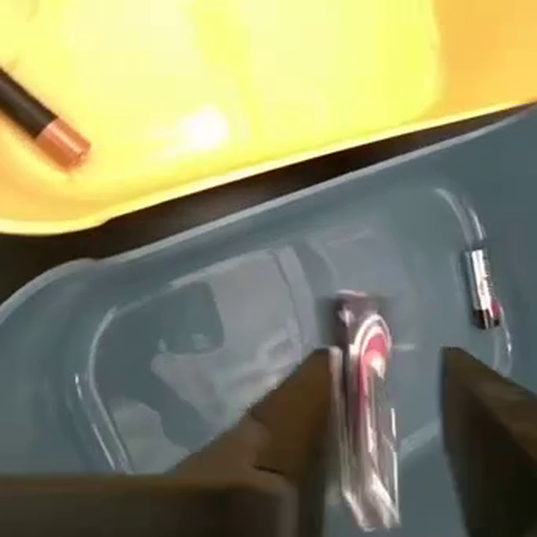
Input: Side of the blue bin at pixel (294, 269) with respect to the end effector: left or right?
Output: Left.
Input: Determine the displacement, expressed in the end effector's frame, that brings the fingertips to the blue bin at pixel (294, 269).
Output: Left: 3.0cm, down: 2.7cm, forward: 14.7cm.
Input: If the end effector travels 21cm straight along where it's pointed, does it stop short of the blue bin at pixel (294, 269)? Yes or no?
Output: No.
